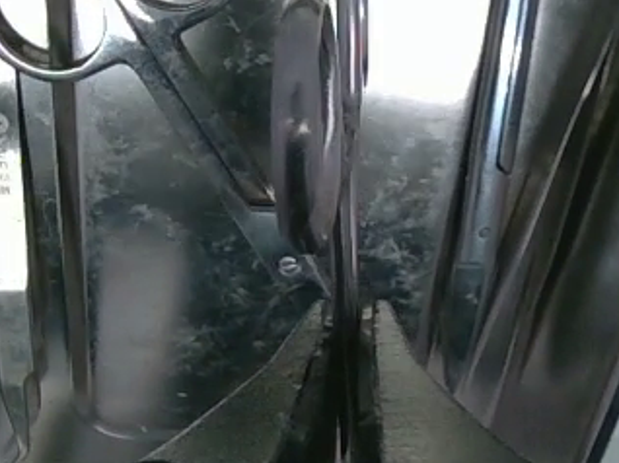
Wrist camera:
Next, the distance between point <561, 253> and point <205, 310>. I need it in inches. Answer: 3.6
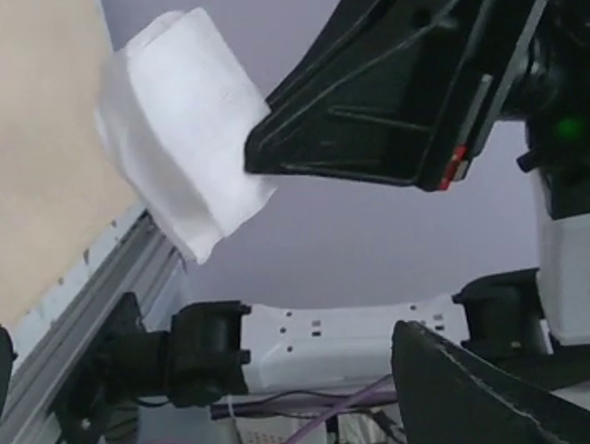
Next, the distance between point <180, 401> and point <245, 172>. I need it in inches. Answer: 16.4
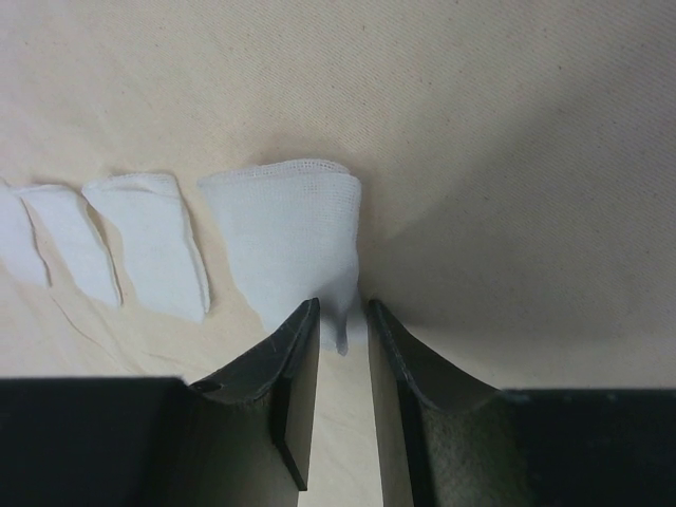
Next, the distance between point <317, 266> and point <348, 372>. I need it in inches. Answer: 2.1
